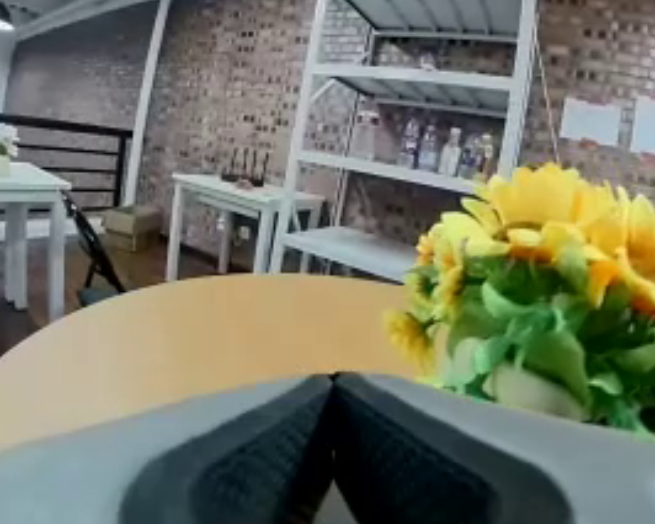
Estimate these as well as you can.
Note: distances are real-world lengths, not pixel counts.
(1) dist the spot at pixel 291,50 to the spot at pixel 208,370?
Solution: ~255.4 centimetres
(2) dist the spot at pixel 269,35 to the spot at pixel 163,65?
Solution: ~128.5 centimetres
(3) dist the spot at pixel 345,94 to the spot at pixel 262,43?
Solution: ~89.2 centimetres
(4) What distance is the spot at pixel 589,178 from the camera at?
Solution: ~164.6 centimetres
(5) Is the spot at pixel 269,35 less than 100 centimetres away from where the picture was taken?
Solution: no
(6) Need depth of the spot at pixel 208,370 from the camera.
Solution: ~44.5 centimetres
